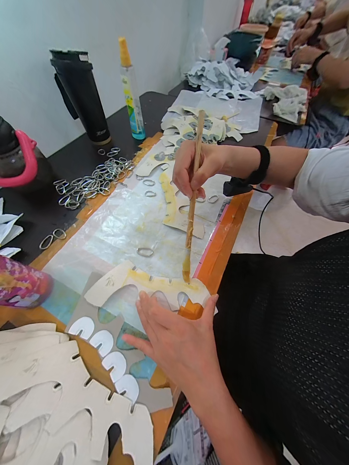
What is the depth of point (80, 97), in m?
0.399
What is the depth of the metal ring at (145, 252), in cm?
32.3
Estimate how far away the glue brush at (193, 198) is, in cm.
25.6
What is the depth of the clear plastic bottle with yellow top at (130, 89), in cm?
44.9
